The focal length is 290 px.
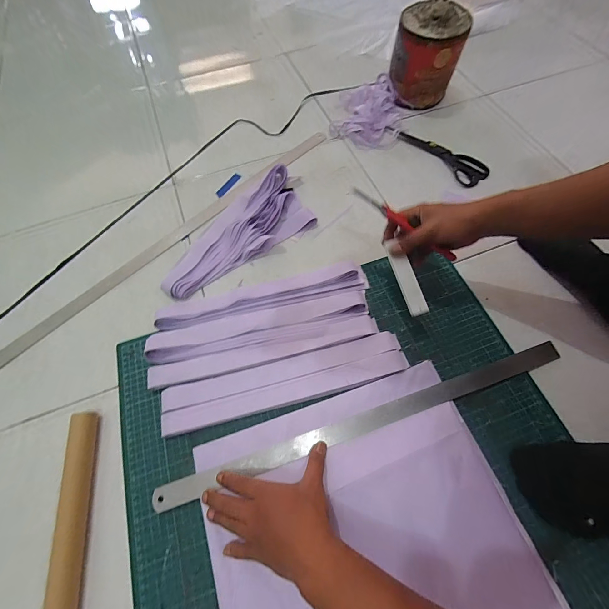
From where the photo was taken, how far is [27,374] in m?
0.469

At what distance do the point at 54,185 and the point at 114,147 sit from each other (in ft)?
0.632

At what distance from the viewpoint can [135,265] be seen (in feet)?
1.828

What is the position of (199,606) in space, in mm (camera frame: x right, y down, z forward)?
(-124, 357, 347)

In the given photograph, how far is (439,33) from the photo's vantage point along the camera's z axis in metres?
0.600

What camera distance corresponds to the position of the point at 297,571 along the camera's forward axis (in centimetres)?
27.7

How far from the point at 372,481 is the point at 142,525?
304 millimetres

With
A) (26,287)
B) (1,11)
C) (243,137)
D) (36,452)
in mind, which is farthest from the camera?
(1,11)

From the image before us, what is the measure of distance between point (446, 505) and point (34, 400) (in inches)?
24.15

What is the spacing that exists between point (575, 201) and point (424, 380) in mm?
290

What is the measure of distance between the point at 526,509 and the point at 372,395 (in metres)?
0.233

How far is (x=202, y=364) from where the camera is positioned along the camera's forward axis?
458 mm

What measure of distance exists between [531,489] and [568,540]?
0.190 ft

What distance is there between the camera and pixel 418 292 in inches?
17.20

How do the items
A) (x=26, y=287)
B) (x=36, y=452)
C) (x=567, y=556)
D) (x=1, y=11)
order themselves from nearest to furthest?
(x=567, y=556) → (x=36, y=452) → (x=26, y=287) → (x=1, y=11)

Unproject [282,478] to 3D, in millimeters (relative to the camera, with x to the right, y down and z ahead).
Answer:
(-29, 233, 395)

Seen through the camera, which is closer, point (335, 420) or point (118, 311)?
point (335, 420)

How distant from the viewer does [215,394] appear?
0.441m

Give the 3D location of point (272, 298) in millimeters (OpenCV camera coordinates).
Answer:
(-55, -10, 506)

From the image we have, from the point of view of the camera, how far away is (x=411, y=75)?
653 mm

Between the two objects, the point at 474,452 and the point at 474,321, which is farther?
the point at 474,321

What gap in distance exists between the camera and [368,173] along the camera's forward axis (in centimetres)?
66.5

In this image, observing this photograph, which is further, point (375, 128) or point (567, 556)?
point (375, 128)
